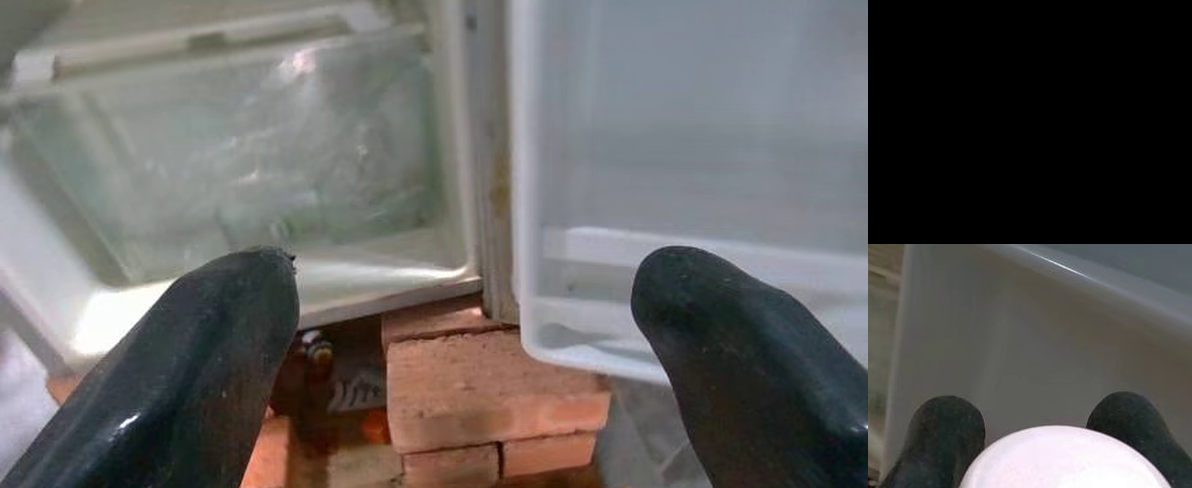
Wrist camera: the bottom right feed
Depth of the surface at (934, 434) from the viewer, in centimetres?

about 7.7 cm

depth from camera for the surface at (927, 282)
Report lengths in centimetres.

about 30.2 cm

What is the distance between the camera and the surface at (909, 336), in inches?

about 12.8 in

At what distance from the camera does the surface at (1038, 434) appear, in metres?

about 0.063 m

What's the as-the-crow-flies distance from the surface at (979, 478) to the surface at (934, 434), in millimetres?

about 22 mm

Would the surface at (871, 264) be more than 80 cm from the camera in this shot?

nope

